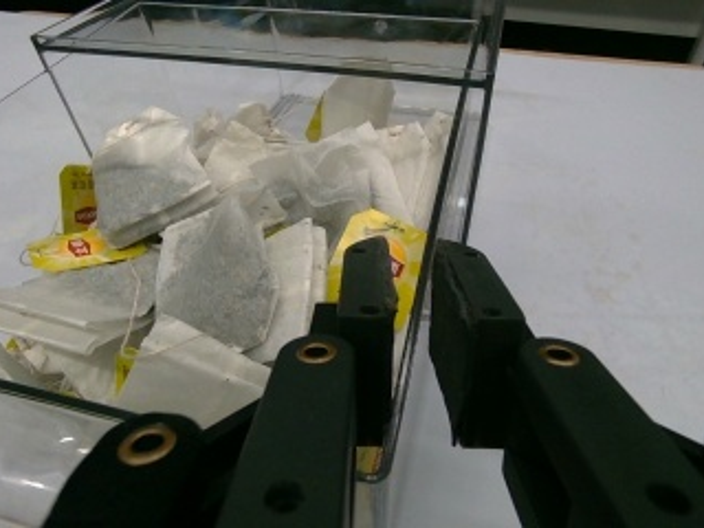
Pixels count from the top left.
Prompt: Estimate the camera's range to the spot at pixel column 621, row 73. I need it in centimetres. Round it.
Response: ~39 cm.

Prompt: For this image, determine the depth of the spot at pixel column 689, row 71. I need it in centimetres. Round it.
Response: ~38 cm.

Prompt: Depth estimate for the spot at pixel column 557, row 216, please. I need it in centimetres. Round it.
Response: ~26 cm.

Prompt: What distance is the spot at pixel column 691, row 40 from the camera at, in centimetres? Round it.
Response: ~165 cm.

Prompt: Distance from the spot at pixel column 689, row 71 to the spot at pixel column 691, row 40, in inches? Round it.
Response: ~67 in.

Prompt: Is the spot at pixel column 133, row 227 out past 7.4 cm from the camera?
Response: Yes.

